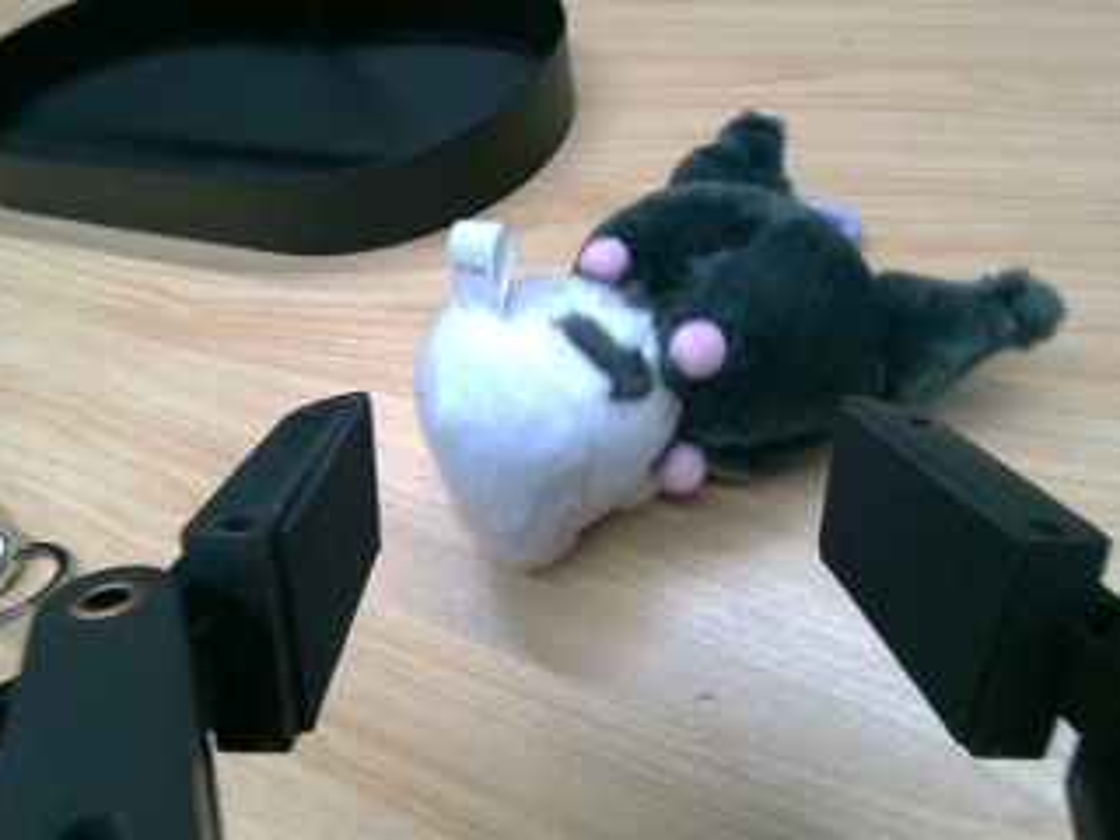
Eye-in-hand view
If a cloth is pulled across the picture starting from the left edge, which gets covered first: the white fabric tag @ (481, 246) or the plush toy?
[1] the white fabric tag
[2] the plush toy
1
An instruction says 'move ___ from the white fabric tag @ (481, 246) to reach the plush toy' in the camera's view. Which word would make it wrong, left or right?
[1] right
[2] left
2
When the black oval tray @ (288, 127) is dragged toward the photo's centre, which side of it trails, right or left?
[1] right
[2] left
2
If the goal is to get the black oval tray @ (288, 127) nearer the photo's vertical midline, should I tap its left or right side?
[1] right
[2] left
2
